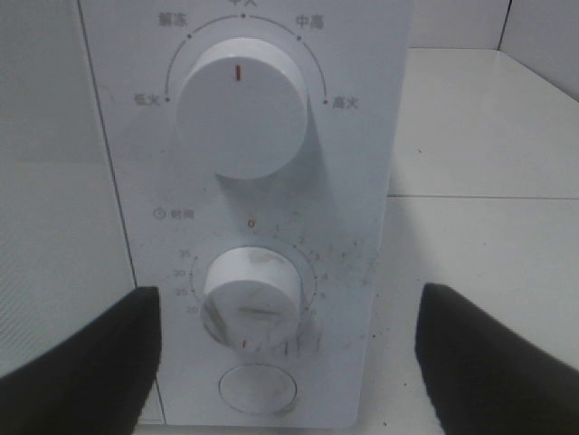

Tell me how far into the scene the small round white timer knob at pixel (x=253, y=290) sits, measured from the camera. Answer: 6.1 inches
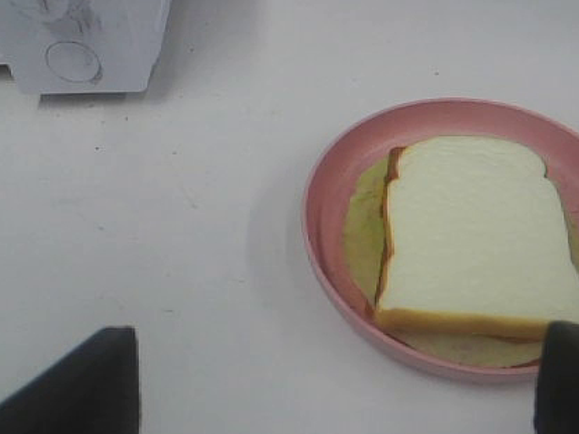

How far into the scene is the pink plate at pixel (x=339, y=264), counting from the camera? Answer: 16.4 inches
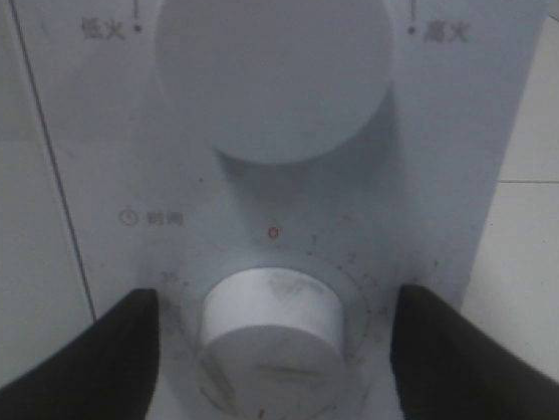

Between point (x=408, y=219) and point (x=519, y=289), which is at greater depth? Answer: point (x=519, y=289)
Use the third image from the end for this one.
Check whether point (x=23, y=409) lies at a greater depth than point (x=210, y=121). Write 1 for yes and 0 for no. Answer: 0
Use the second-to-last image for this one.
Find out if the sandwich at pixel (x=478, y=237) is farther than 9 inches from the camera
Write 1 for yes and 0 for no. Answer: 1
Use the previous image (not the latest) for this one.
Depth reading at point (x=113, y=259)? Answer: 17.6 inches
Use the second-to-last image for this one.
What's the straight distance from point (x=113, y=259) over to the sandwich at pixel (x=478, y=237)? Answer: 8.9 inches
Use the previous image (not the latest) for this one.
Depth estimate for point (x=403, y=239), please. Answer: 14.9 inches
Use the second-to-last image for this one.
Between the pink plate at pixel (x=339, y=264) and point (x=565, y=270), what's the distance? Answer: 5.1 inches
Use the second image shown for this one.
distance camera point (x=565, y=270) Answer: 14.3 inches
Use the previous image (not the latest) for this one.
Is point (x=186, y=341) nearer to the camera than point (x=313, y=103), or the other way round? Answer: point (x=186, y=341)
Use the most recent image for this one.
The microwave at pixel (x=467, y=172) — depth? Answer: 4.1 inches
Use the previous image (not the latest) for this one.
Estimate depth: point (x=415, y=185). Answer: 15.9 inches
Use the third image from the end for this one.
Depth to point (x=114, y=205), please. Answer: 6.3 inches
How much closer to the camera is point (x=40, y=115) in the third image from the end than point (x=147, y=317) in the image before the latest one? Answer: 10.7 inches
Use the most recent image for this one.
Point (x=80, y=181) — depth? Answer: 4.3 inches
